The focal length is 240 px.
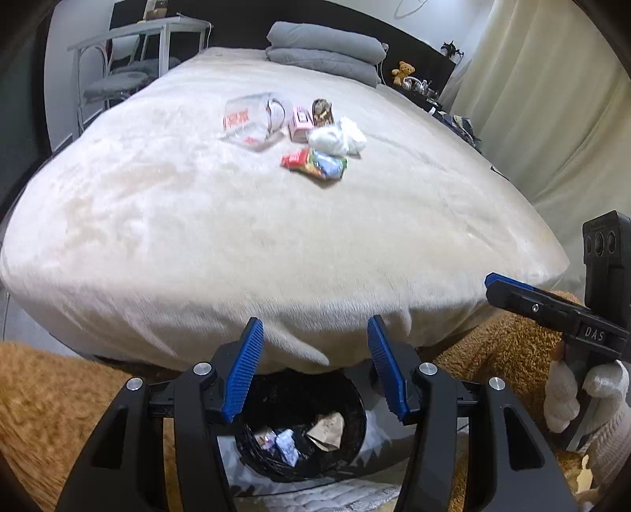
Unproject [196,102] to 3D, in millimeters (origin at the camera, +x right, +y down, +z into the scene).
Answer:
(-201, -269, 309)

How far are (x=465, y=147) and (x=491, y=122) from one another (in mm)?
924

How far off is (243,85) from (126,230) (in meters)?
0.493

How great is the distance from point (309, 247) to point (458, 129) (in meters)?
1.817

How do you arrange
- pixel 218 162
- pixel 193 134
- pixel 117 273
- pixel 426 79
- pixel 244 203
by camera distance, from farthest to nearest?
pixel 426 79
pixel 193 134
pixel 218 162
pixel 244 203
pixel 117 273

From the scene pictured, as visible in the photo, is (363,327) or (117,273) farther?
(363,327)

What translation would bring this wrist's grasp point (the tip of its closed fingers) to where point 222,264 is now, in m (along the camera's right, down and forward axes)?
(-0.068, -0.034, 0.038)

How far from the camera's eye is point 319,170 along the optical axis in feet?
0.818

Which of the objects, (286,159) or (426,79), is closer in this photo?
(286,159)

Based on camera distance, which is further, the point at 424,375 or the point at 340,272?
the point at 340,272

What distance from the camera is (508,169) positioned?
1169 millimetres

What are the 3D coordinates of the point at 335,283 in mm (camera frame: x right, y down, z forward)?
(16, 17, 197)

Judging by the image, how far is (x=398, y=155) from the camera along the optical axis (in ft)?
1.307

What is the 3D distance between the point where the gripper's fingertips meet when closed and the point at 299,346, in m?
0.081

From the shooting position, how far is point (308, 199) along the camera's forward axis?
236 mm

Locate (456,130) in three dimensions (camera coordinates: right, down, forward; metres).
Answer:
(0.999, -0.942, 1.342)

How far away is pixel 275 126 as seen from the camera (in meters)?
0.263

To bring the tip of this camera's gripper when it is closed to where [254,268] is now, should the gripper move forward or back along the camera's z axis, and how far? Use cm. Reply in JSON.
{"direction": "forward", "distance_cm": 4.6}

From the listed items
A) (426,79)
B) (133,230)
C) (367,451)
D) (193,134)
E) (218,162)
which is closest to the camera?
(133,230)

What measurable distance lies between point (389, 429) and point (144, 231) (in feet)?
2.311

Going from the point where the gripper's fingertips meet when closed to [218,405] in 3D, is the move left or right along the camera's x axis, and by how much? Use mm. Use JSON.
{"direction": "left", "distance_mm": 29}

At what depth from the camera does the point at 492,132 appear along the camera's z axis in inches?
49.51

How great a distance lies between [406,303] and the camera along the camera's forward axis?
0.740ft

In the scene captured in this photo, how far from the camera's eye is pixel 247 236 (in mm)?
188

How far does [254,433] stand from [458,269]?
0.512 meters

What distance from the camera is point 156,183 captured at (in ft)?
0.608

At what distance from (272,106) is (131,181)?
0.594 feet
